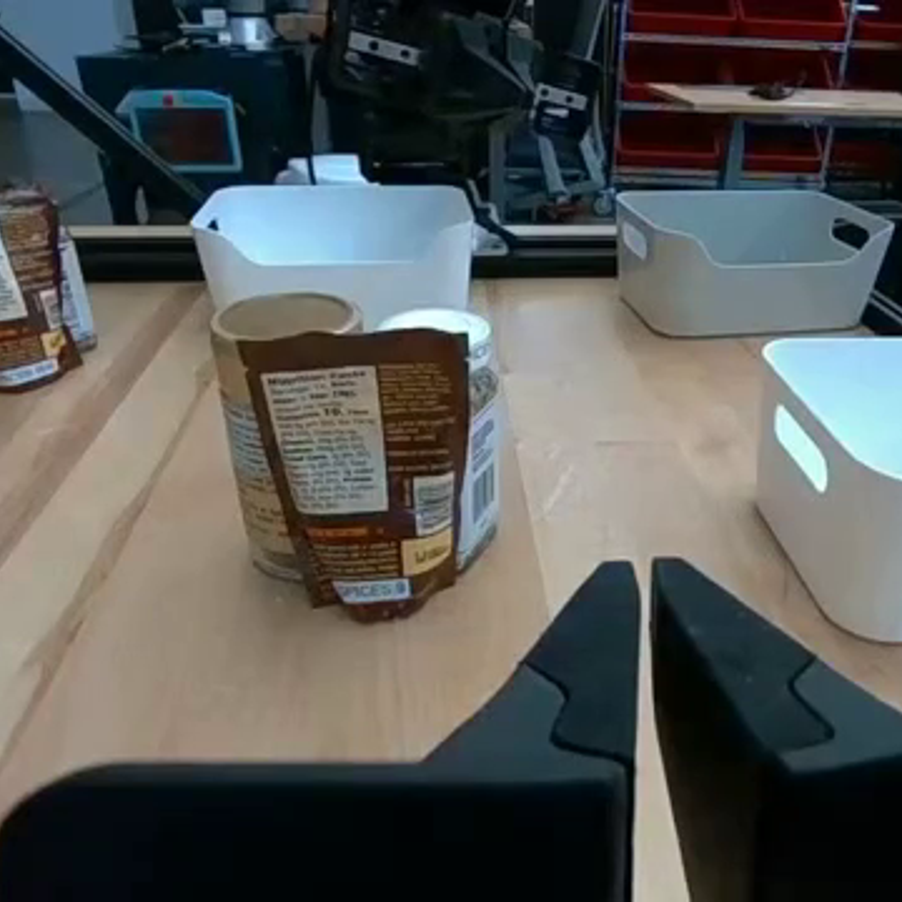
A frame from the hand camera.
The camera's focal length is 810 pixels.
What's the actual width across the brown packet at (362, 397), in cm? Around 7.2cm.
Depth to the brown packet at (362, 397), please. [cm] Around 29.4cm.
